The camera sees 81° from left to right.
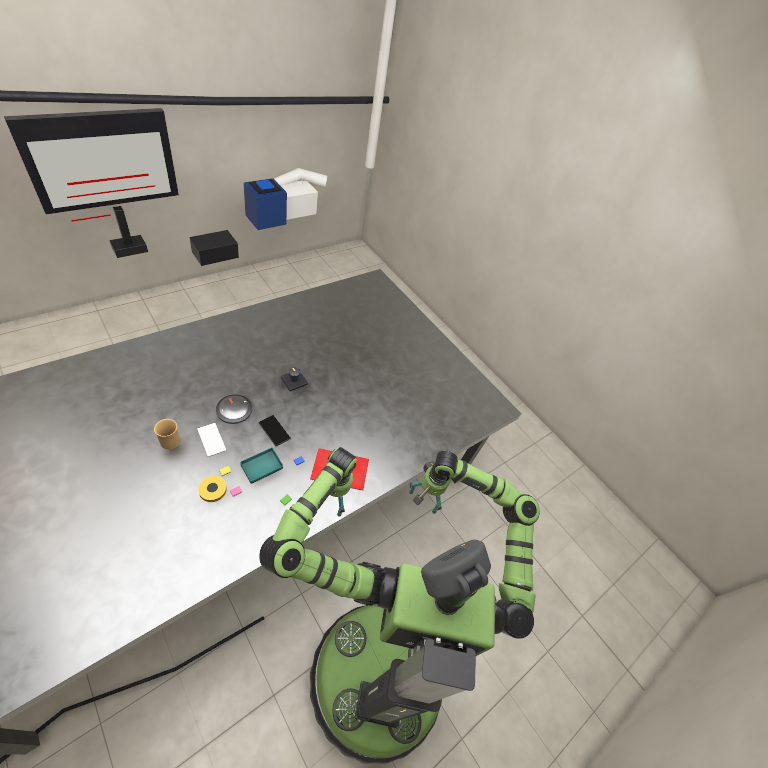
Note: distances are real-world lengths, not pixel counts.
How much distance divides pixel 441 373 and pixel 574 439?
1316mm

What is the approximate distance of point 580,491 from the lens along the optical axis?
2.907 meters

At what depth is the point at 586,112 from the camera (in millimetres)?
2248

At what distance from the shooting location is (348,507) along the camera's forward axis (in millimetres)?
1760

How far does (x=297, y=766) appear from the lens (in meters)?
1.815

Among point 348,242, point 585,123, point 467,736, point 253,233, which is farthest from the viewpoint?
point 348,242

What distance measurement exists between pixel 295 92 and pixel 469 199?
135.7 centimetres

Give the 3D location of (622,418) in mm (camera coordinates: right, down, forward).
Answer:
(1435, 208, 2695)

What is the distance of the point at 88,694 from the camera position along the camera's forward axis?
1.840 metres

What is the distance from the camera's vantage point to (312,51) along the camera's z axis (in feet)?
9.383

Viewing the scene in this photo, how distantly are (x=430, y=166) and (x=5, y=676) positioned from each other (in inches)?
133.94

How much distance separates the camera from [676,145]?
1.993 metres

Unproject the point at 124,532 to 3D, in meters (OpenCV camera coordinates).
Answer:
(-0.901, 0.516, 1.555)

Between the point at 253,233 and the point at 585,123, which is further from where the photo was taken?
the point at 253,233

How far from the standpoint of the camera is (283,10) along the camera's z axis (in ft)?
8.565

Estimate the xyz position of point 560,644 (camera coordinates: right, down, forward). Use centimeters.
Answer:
(90.2, 133.2, 229.0)

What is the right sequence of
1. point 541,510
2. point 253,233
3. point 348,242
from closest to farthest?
point 541,510
point 253,233
point 348,242

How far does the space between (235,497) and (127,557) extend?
0.388 metres

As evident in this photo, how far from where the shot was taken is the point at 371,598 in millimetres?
1216

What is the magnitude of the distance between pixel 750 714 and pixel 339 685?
1449 mm

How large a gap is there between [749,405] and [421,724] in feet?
6.710

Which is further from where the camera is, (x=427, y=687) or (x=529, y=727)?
(x=529, y=727)
